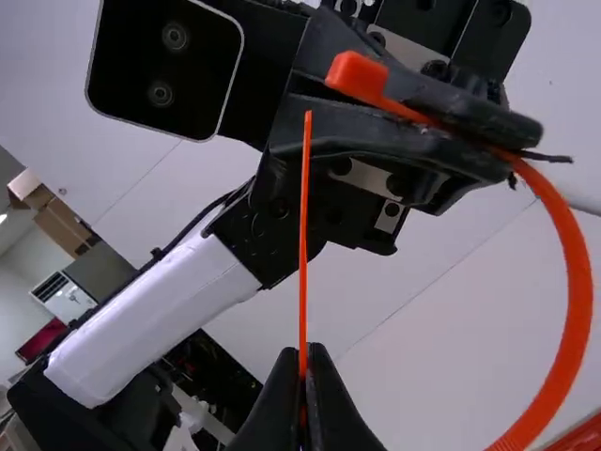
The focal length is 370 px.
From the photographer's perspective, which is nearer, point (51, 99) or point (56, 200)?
point (51, 99)

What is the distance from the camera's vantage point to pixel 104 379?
26.6 centimetres

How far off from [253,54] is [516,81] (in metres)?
0.68

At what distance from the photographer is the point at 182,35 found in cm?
11.4

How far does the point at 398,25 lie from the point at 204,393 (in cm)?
205.8

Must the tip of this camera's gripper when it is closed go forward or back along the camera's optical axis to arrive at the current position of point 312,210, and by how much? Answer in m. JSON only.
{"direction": "forward", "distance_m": 0.054}

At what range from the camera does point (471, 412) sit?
56.0 centimetres

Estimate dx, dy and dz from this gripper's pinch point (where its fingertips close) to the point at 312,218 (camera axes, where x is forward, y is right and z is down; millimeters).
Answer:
(55, 4, -39)

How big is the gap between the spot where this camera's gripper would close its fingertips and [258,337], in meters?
0.82

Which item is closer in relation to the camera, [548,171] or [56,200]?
[548,171]

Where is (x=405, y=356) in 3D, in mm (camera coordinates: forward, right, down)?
(747, 211, 258)

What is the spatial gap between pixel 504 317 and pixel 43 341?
5.71m

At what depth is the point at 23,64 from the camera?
67.6 cm

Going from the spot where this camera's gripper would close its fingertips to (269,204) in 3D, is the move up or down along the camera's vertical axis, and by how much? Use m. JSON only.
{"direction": "up", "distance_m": 0.044}

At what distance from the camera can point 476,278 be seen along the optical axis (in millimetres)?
772

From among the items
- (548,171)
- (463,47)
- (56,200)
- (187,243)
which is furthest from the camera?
(56,200)

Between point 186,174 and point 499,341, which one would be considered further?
point 186,174

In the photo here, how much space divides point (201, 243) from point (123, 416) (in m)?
0.18

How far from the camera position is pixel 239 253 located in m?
0.22

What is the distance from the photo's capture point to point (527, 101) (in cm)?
66.2

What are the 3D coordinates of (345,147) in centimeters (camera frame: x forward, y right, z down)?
(8.5, 1.0, -1.9)

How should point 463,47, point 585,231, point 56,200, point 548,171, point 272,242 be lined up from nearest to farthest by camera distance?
point 463,47, point 272,242, point 585,231, point 548,171, point 56,200

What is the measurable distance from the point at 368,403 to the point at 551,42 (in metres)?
0.68

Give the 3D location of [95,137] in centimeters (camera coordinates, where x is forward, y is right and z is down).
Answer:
(72.0, -40.6, -18.2)

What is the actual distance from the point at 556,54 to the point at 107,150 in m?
0.79

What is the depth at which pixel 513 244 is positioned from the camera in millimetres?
774

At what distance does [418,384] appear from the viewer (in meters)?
0.67
